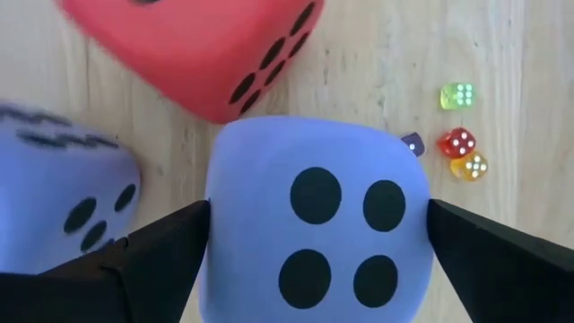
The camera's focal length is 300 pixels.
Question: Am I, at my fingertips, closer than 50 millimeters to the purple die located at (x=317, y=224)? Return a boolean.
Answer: True

